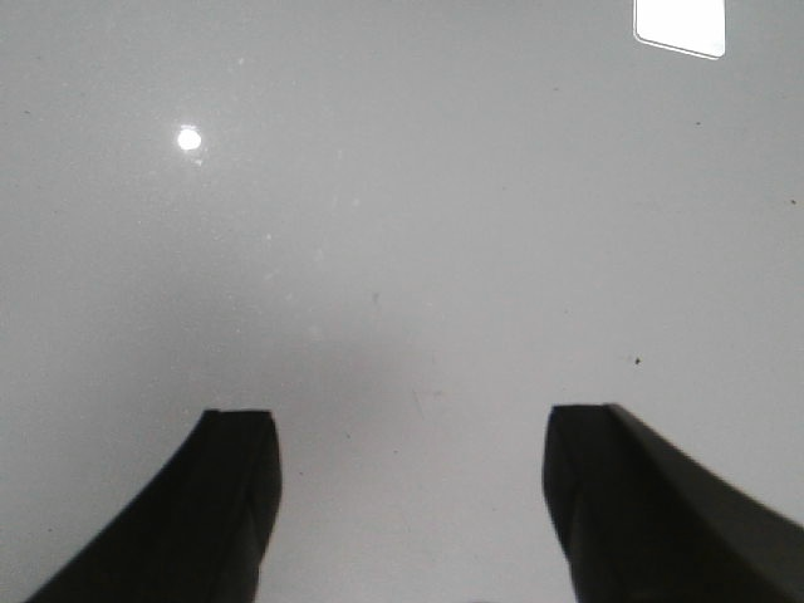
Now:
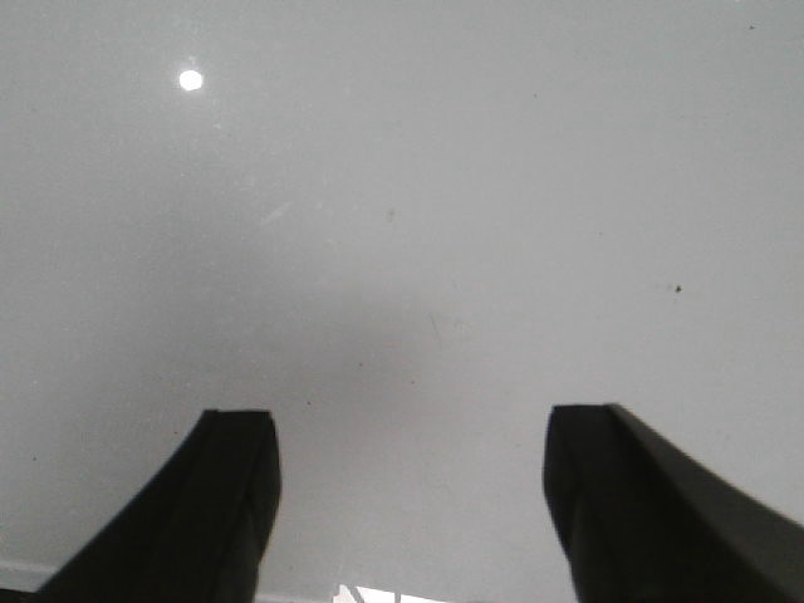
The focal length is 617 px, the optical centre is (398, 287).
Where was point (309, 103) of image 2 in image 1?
[302, 198]
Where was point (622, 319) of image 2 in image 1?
[587, 390]
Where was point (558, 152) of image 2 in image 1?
[525, 238]
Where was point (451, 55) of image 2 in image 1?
[429, 153]
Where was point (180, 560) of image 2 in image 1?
on the gripper
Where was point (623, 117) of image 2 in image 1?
[583, 205]
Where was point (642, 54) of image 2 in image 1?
[599, 149]
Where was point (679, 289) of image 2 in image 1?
[637, 361]
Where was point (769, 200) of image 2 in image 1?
[718, 278]
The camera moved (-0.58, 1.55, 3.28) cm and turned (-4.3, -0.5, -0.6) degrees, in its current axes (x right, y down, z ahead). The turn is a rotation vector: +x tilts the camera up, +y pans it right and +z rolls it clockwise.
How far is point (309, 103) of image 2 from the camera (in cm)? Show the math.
In image 1: (302, 198)
Lens distortion: small
Corrected for the turn = (302, 198) rotated by (4.3, 0.5, 0.6) degrees = (307, 149)
Disparity in y = 149 - 103 = 46 px
Pixels from centre = 149 - 287 = -138 px
Depth = (focal length * move down - pixels from centre * move ahead) / disparity = (617 * 1.55 - (-138) * 3.28) / 46 = (956.35 - (-452.64)) / 46 = 1408.99 / 46 = 30.6 cm
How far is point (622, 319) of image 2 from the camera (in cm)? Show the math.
In image 1: (587, 390)
Lens distortion: small
Corrected for the turn = (587, 390) rotated by (4.3, 0.5, 0.6) degrees = (590, 345)
Disparity in x = 590 - 622 = -32 px
Pixels from centre = 590 - 398 = 192 px
Depth = (focal length * move right - pixels from centre * move ahead) / disparity = (617 * (-0.58) - 192 * 3.28) / (-32) = (-357.86 - 629.76) / (-32) = -987.62 / (-32) = 30.9 cm
